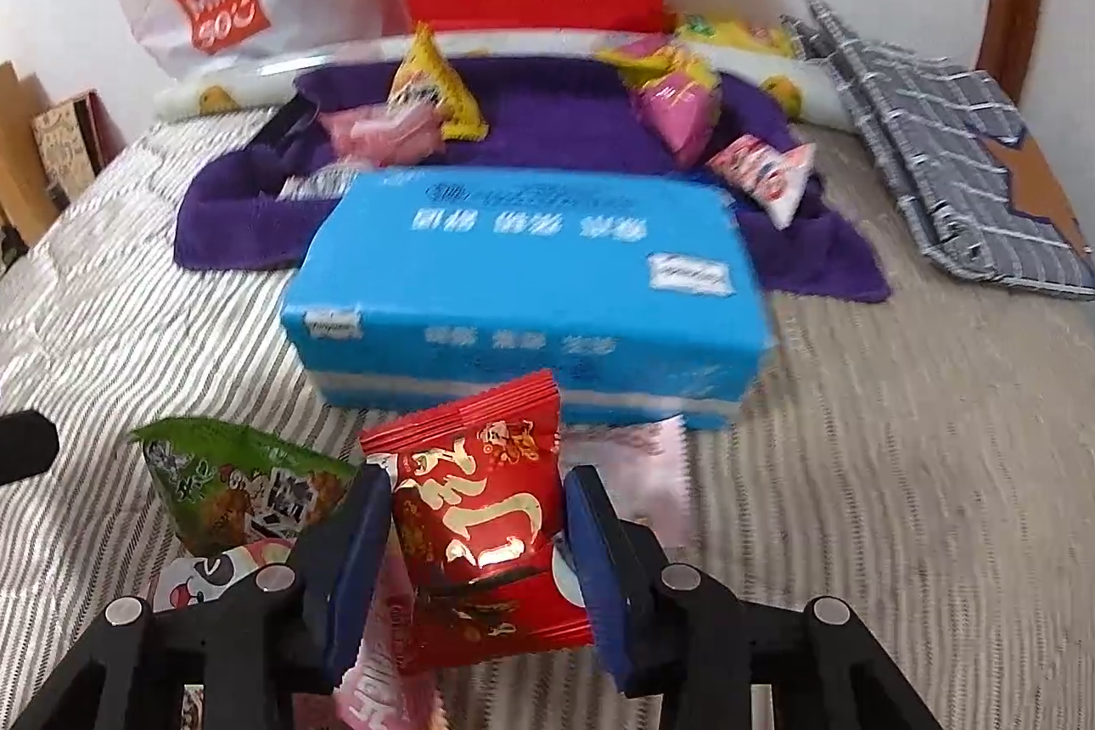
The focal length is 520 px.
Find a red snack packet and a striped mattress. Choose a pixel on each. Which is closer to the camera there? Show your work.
Red snack packet: pixel (477, 505), depth: about 10.9 cm
Striped mattress: pixel (892, 467), depth: about 15.8 cm
Depths: 10.9 < 15.8
Answer: red snack packet
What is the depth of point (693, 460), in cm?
17.3
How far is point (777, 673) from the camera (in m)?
0.060
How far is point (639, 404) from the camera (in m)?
0.169
